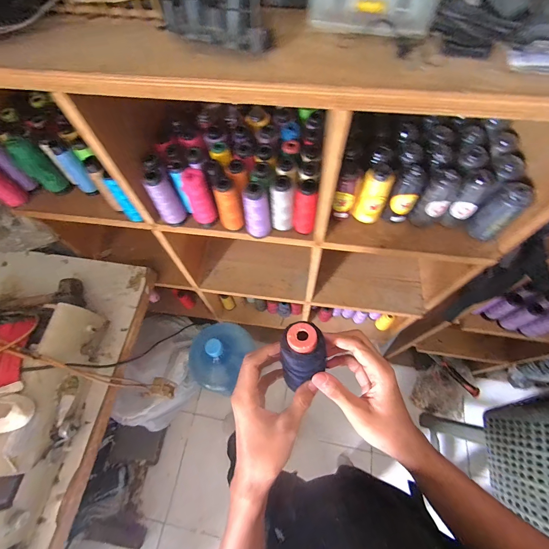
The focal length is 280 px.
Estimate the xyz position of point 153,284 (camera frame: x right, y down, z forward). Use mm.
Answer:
(-355, 29, 834)

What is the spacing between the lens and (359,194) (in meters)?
0.507

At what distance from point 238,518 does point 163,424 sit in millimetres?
1109

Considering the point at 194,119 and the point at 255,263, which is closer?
the point at 194,119

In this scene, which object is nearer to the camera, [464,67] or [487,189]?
[464,67]

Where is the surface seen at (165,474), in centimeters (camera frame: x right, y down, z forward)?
(-45.6, 83.9, 119.0)

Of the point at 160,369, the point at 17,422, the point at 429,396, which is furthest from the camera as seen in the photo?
the point at 429,396

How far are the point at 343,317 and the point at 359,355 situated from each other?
82.7 centimetres

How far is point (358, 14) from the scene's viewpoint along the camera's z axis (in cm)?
30.2

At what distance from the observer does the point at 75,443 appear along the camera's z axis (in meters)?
0.652

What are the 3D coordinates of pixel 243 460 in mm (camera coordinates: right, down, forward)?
(-31, 186, 283)

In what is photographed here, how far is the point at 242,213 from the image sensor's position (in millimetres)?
508

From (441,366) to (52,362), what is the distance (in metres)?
1.384

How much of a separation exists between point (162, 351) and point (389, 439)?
42.04 inches

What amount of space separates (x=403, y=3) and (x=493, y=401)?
1571 millimetres

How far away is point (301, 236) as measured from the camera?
54.8 centimetres

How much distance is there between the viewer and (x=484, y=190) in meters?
0.452

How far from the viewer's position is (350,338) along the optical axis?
305mm

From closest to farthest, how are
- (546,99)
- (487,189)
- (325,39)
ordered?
(546,99) → (325,39) → (487,189)

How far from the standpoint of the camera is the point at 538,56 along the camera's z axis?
0.276 m

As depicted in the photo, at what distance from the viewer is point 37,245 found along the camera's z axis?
2.278 feet

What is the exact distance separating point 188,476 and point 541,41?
1.590 meters

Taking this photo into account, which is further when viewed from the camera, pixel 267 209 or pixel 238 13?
pixel 267 209
